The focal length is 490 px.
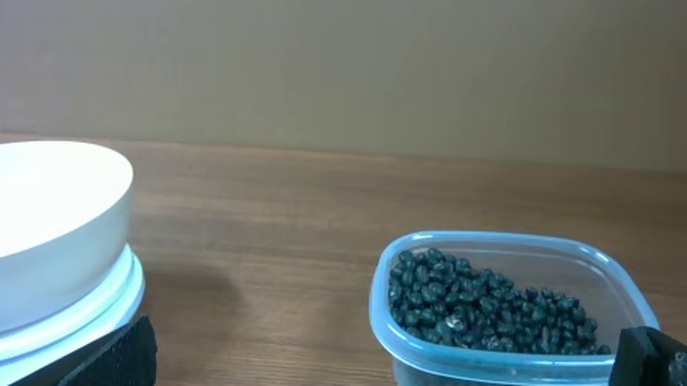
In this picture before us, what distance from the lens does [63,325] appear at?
316 mm

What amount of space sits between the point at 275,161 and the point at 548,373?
17.50 inches

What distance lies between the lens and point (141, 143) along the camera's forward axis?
2.173ft

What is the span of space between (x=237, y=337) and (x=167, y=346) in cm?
4.7

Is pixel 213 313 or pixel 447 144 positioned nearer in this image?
pixel 213 313

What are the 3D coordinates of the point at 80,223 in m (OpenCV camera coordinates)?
(-0.148, 0.017, 0.291)

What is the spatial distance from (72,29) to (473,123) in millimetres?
507

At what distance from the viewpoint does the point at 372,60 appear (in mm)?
584

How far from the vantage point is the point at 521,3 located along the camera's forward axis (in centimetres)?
53.0

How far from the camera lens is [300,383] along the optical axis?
32.0 centimetres

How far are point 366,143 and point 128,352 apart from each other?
558mm

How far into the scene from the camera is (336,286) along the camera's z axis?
0.404 m

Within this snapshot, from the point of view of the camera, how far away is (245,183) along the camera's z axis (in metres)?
0.564

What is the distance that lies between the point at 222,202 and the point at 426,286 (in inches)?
11.63

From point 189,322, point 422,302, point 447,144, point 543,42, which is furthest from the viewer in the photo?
point 447,144

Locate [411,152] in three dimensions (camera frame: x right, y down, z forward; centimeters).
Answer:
(9.1, -5.3, 63.4)

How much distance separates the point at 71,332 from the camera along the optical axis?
1.046 ft

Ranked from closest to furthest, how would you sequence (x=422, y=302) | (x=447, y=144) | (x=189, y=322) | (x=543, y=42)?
1. (x=422, y=302)
2. (x=189, y=322)
3. (x=543, y=42)
4. (x=447, y=144)

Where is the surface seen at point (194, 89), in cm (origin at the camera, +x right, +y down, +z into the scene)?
(-18.7, -13.2, 63.2)

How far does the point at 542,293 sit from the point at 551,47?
1.133 feet

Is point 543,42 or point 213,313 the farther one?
point 543,42

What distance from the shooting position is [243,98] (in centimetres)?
62.8

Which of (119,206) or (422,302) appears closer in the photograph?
(422,302)
